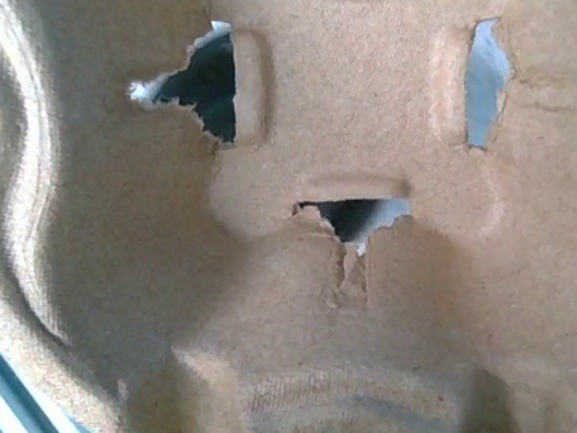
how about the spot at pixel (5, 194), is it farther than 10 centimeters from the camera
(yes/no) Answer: no
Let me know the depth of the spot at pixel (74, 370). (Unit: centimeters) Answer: approximately 8.3 centimeters
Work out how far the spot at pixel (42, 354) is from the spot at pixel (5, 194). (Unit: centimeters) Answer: approximately 2.2 centimeters
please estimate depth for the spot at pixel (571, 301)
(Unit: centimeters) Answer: approximately 8.4 centimeters
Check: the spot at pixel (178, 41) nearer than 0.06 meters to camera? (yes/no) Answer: no
